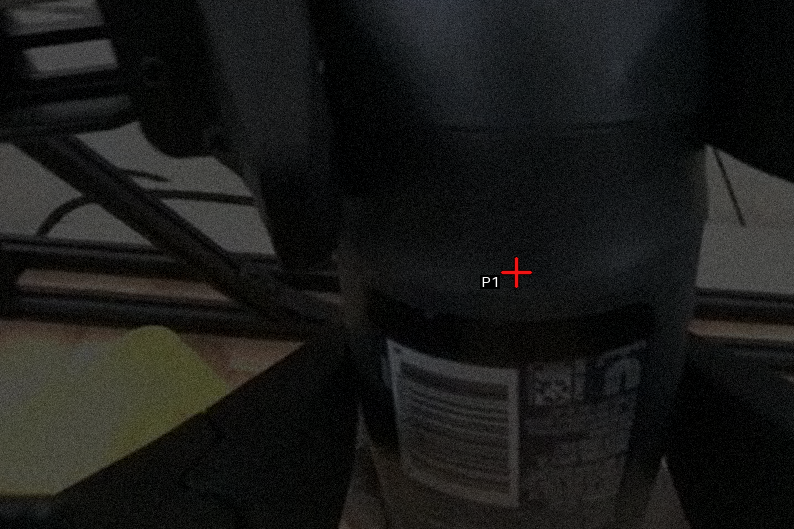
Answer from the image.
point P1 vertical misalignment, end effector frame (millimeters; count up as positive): +27
